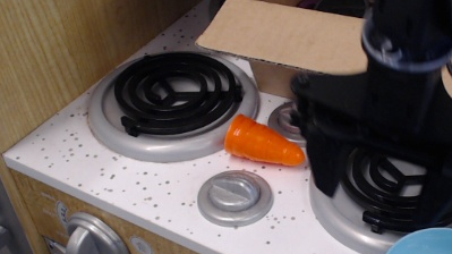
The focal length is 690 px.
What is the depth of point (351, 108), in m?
0.317
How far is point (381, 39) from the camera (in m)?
0.278
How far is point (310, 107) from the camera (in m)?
0.331
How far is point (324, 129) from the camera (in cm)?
32.9
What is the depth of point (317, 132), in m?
0.329
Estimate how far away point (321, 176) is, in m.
0.355
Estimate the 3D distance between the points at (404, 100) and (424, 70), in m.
0.026
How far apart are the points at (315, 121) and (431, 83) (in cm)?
6.6
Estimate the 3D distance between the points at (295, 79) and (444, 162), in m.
0.081
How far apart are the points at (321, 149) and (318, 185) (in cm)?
3.1
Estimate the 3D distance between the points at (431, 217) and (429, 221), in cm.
0.4
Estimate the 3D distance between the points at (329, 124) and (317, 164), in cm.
2.4
